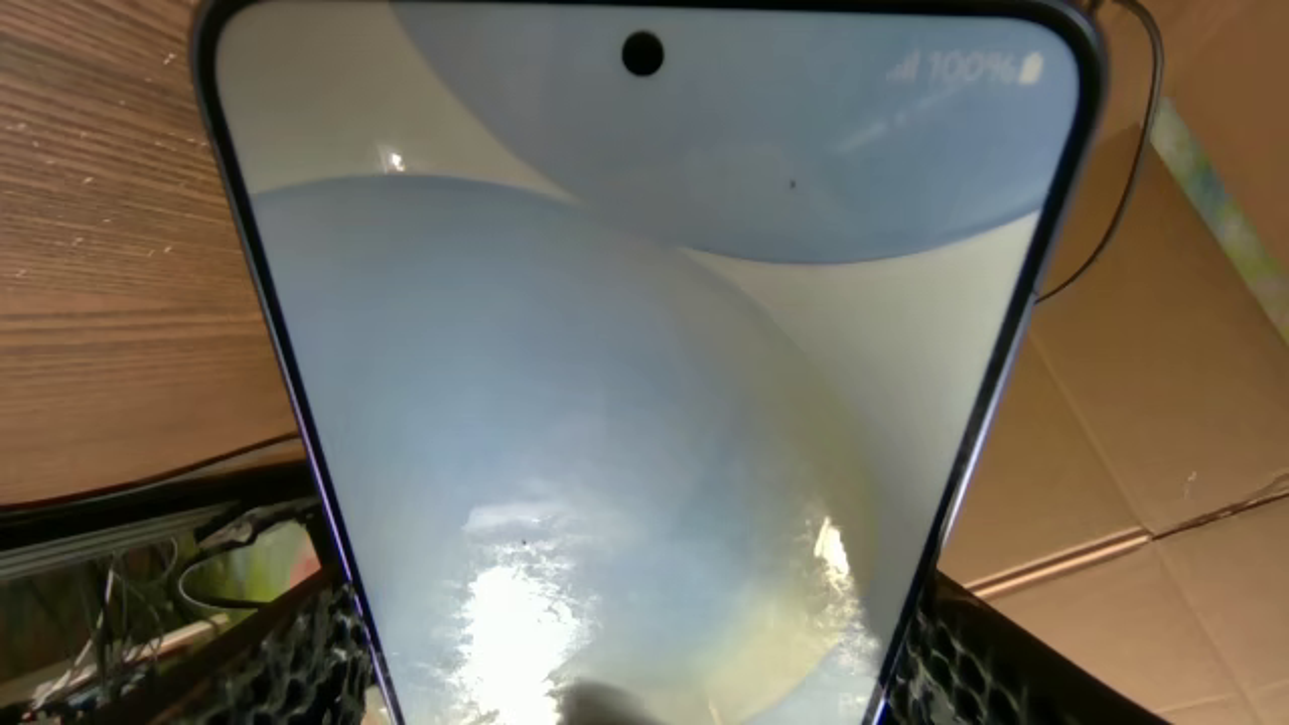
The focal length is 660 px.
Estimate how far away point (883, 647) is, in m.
0.085
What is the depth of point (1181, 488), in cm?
76.8
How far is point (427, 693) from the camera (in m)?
0.093
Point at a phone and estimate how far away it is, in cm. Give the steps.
Location: (647, 230)
Edge pixels: (280, 362), (1010, 362)
Size in the image = 1010 − 280 = 730 px
Real size ≈ 7.6 cm
Depth = focal length × real size / size in the image = 660 × 7.6 / 730 = 6.9 cm
